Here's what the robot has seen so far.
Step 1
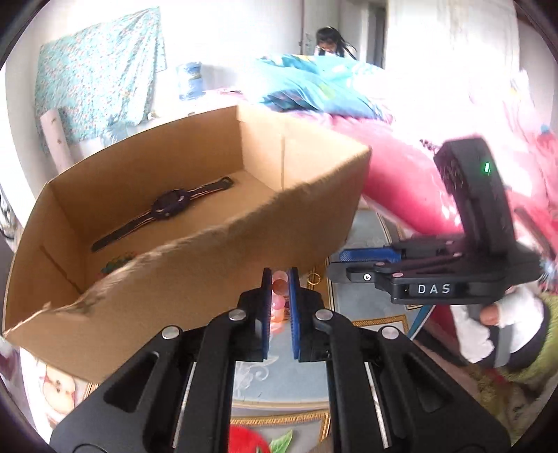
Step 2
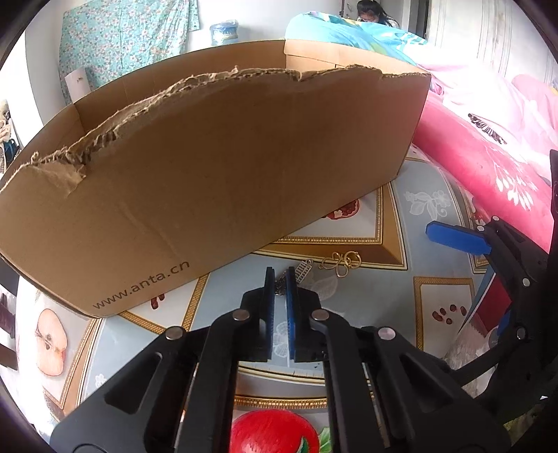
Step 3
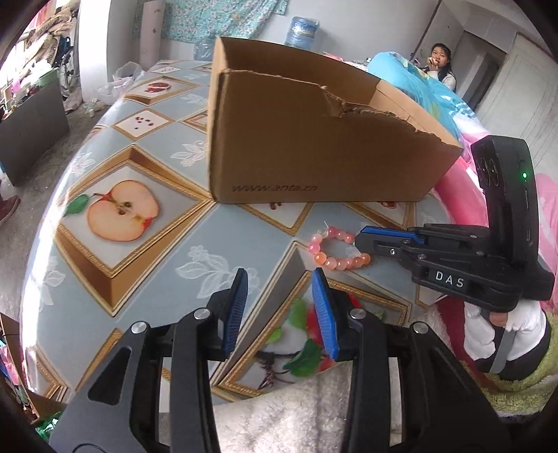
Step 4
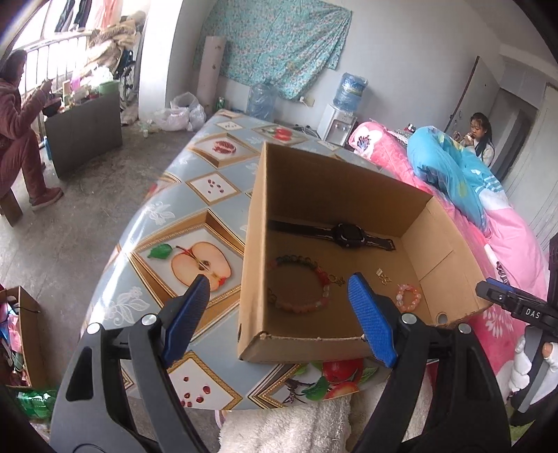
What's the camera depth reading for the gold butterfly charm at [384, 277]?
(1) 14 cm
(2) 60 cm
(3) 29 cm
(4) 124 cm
3
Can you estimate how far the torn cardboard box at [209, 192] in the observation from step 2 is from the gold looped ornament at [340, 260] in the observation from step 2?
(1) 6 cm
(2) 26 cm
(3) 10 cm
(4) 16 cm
3
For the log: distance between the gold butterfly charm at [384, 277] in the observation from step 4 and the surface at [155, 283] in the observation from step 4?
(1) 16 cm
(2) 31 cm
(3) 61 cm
2
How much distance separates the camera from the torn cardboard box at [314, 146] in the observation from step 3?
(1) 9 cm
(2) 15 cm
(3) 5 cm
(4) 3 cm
2
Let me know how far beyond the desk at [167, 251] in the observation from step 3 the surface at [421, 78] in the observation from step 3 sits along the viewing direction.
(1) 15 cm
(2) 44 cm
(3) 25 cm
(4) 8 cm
2
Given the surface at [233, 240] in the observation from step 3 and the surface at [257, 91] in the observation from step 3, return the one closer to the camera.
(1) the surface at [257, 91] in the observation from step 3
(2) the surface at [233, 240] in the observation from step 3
1
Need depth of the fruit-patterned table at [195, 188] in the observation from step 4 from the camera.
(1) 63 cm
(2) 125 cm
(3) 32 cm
3
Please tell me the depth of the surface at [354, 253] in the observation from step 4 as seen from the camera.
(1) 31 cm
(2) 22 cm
1
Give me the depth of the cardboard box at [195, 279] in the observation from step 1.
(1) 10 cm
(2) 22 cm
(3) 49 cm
1
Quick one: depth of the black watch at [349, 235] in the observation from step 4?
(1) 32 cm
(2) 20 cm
1
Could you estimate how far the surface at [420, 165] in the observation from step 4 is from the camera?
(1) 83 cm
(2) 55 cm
2
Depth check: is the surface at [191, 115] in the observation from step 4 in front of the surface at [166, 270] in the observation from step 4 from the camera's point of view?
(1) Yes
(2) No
2
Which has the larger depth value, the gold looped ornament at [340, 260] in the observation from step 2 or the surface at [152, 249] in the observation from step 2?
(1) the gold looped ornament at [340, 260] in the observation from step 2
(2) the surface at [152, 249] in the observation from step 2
1
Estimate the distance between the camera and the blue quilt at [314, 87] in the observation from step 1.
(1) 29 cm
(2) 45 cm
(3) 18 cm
2
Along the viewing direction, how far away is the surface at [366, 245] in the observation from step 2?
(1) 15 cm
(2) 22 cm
1
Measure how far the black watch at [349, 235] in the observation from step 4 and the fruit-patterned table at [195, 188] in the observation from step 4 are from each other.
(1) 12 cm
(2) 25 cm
2
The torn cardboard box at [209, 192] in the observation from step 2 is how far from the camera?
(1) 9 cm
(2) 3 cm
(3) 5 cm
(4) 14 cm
1
